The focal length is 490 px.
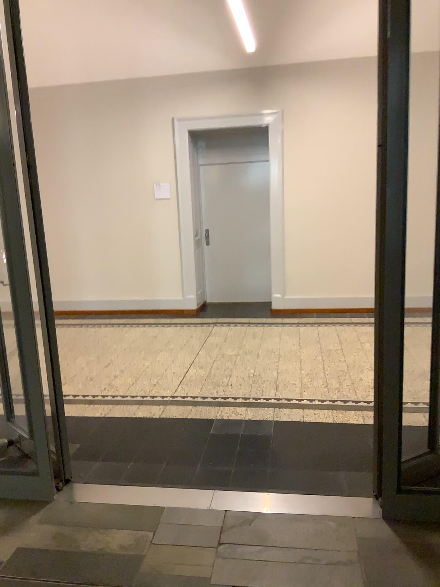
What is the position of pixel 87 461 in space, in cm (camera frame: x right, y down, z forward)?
(-76, 101, 283)

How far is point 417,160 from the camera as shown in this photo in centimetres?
294

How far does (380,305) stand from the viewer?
2.08 m

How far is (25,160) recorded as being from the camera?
2.26 meters

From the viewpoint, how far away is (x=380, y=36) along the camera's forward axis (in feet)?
6.57

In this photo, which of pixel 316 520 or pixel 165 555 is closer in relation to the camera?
pixel 165 555

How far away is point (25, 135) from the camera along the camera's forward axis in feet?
7.39

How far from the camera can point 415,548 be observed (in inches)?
81.7

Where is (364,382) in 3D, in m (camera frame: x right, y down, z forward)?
(1.14, 0.75, 3.83)

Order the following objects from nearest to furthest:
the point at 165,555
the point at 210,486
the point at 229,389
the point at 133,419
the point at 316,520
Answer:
the point at 165,555
the point at 316,520
the point at 210,486
the point at 133,419
the point at 229,389

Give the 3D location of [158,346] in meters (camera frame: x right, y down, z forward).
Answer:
(-0.62, 0.60, 4.96)

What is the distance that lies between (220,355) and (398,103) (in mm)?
3053

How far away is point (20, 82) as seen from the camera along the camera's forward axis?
2236 millimetres

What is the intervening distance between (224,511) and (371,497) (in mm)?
723

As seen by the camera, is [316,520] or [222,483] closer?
[316,520]

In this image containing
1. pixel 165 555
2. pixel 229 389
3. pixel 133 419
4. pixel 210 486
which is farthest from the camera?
pixel 229 389

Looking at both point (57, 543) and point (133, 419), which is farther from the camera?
point (133, 419)

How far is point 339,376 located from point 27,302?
2591 mm

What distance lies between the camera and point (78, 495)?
2.52 metres

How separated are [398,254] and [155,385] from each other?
2501 mm

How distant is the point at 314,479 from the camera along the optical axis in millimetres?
2570

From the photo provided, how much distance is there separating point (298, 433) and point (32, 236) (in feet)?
6.46

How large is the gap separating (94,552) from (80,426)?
1.24m
